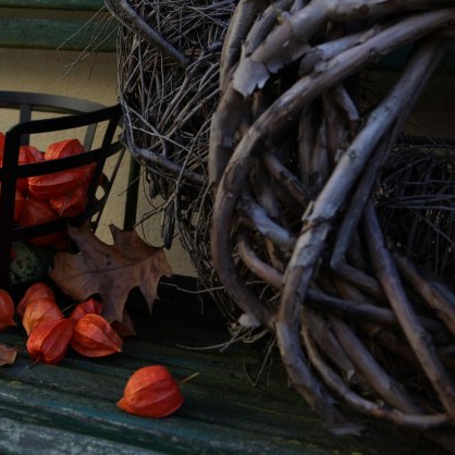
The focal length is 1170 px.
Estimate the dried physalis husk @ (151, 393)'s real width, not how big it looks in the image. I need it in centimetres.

4.8

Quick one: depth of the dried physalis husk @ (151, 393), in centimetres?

88.8

